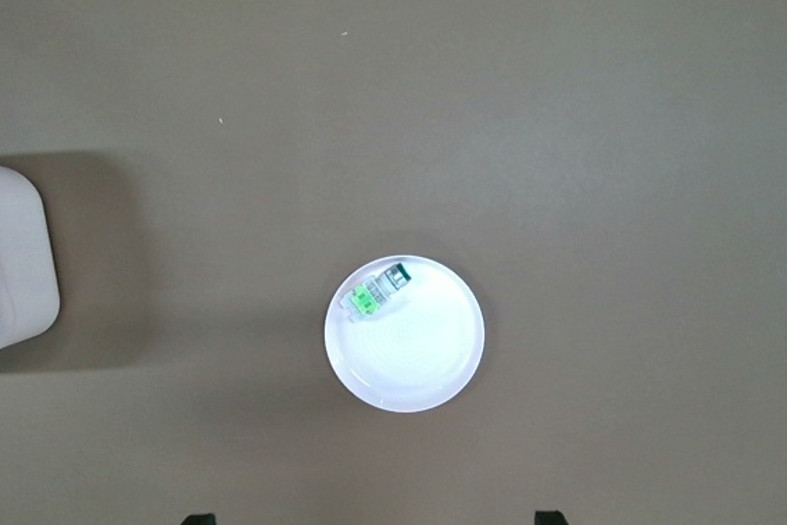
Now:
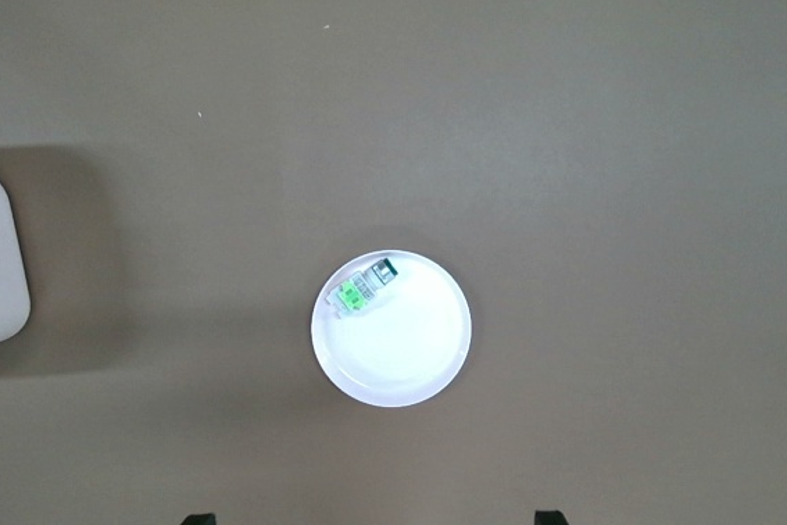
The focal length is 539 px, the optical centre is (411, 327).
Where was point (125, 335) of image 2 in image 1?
[147, 334]
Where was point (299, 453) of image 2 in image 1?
[311, 454]
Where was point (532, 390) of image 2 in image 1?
[546, 399]
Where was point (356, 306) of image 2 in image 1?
[368, 310]
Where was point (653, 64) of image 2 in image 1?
[676, 68]
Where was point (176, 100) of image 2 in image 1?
[199, 107]
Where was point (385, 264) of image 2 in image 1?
[398, 269]
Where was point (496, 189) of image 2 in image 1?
[512, 195]
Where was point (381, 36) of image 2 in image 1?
[398, 43]
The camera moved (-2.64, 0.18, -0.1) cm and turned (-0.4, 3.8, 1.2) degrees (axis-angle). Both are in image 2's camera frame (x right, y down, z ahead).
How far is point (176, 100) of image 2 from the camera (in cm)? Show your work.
Same point in image 1: (199, 107)
Lens distortion: small
Without the rotation = (199, 107) rotated by (0.4, -3.8, -1.2) degrees = (151, 101)
Parallax in x = 151 - 176 = -25 px
Pixels from centre = 151 - 411 = -260 px
Depth = (focal length * move right - pixels from centre * move ahead) / parallax = (539 * (-2.64) - (-260) * (-0.1)) / (-25) = (-1422.96 - 26) / (-25) = -1448.96 / (-25) = 58.0 cm
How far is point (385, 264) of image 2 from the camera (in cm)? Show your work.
Same point in image 1: (398, 269)
Lens distortion: small
Without the rotation = (398, 269) rotated by (0.4, -3.8, -1.2) degrees = (361, 266)
Parallax in x = 361 - 385 = -24 px
Pixels from centre = 361 - 411 = -50 px
Depth = (focal length * move right - pixels from centre * move ahead) / parallax = (539 * (-2.64) - (-50) * (-0.1)) / (-24) = (-1422.96 - 5) / (-24) = -1427.96 / (-24) = 59.5 cm
